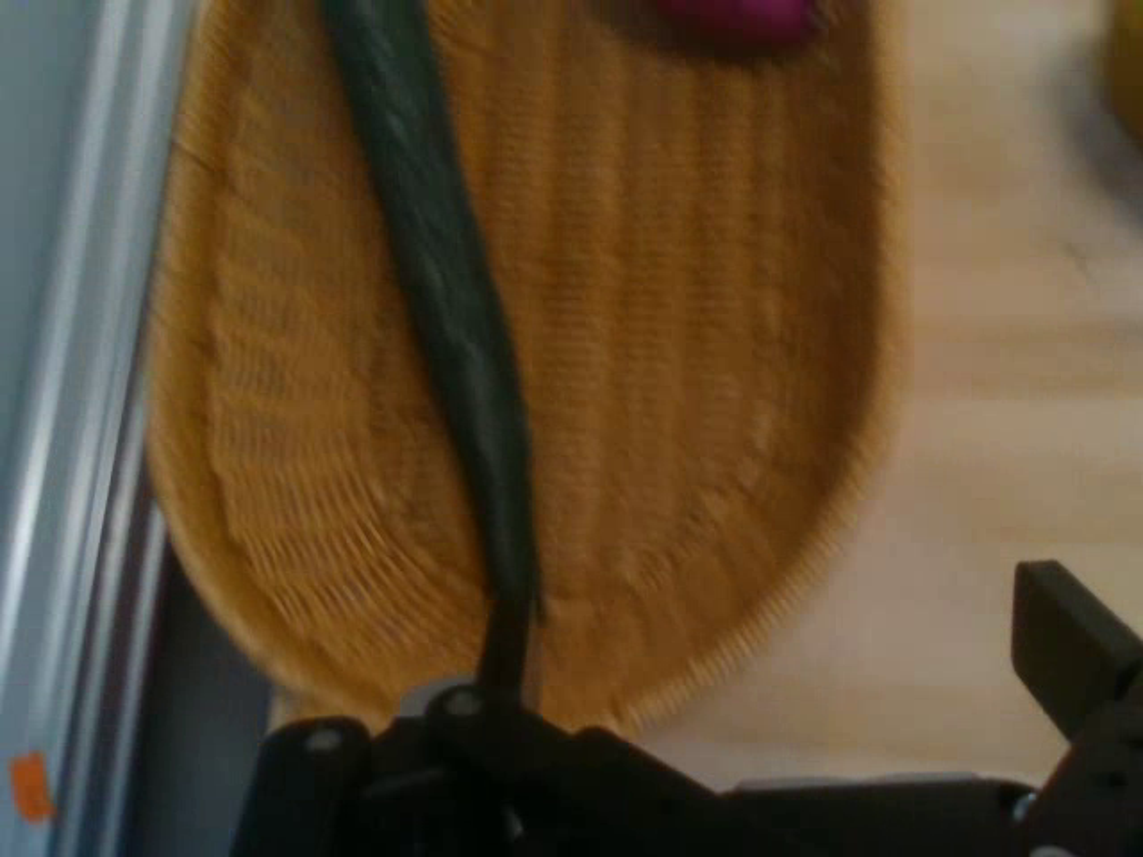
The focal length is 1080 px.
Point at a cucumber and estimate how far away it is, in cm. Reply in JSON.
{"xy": [383, 40], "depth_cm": 38.7}
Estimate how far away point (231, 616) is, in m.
0.341
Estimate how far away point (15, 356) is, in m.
0.484
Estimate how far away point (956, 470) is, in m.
0.360
